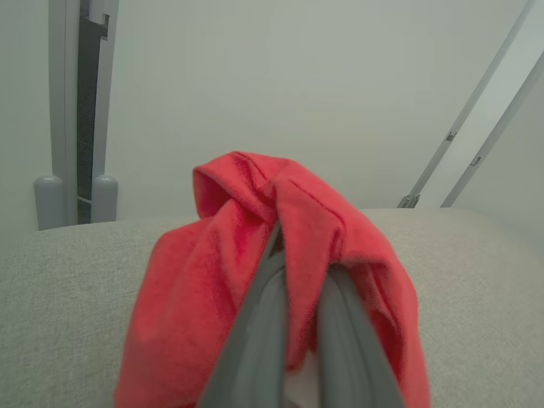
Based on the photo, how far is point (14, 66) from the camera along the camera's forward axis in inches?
14.90

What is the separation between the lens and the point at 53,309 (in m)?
0.202

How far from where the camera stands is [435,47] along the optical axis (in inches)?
27.98

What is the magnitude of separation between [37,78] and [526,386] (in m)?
0.663

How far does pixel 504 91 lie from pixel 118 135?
1.031m

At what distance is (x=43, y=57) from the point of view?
1.273ft

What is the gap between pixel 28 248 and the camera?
0.252 meters

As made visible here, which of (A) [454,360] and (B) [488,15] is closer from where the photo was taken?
(A) [454,360]

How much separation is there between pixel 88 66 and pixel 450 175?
3.394 feet

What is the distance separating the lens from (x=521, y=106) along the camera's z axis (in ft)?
2.283

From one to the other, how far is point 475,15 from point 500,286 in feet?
2.612

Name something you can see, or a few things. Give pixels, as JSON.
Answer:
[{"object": "plain red garment", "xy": [210, 272]}]

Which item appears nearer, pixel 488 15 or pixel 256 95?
pixel 256 95

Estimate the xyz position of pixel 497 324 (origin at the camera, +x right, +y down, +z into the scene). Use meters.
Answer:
(0.244, 0.132, 0.269)

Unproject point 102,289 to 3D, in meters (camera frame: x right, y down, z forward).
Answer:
(-0.127, 0.064, 0.222)

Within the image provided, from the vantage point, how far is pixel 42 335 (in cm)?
18.5

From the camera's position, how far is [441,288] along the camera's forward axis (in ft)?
0.984

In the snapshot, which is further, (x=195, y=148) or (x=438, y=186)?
(x=438, y=186)
